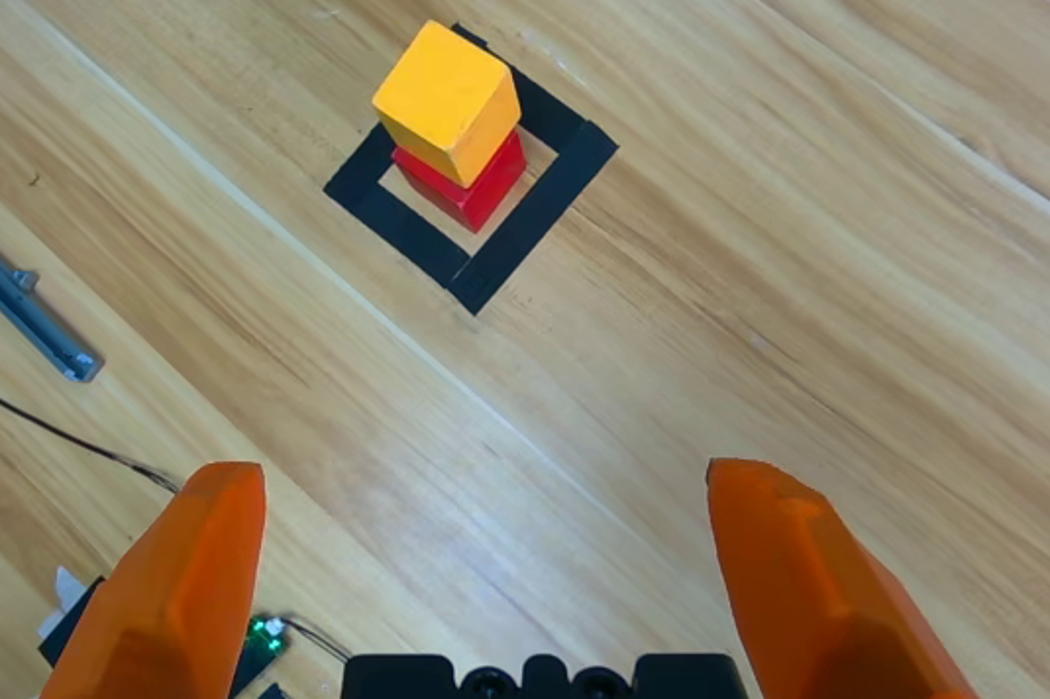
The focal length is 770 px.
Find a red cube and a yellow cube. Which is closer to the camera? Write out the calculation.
Red cube: pixel (472, 207), depth ≈ 34.0 cm
Yellow cube: pixel (446, 103), depth ≈ 28.9 cm
Depths: 28.9 < 34.0
Closer to the camera: yellow cube
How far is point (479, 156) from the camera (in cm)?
31.0
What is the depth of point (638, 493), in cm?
34.9
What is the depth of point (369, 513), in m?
0.374
